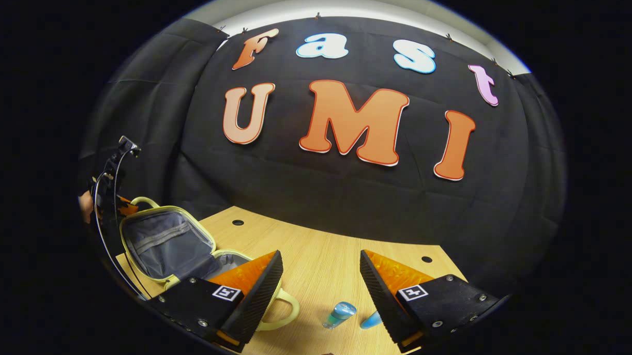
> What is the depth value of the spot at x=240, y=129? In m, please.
0.631 m
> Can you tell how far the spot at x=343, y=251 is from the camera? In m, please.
0.549 m
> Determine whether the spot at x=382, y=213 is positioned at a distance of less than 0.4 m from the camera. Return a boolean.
false
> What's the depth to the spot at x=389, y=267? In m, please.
0.102 m
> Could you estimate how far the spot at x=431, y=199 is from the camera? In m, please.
0.514 m
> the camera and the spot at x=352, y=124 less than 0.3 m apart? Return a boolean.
false
